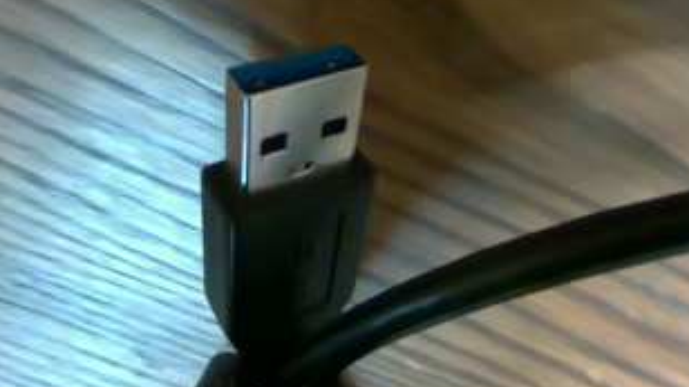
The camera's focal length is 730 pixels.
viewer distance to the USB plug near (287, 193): 7.9 centimeters.
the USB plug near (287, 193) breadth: 1.8 centimeters.
